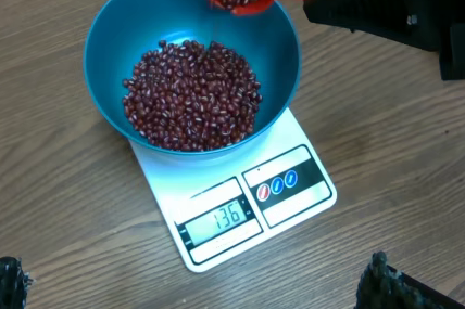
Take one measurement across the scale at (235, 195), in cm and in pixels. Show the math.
Actual span ~ 15.3 cm
Edges: (160, 210), (306, 137)
Span in the image = sqrt((306 - 160)**2 + (210 - 137)**2) = 163 px
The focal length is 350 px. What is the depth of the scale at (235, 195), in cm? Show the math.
Depth = focal length * actual span / span in the image = 350 * 15.3 / 163 = 32.9 cm
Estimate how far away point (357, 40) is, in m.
0.397
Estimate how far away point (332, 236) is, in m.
0.326
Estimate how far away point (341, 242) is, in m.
0.325
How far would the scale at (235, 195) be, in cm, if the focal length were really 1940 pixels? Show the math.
Depth = focal length * actual span / span in the image = 1940 * 15.3 / 163 = 182.1 cm
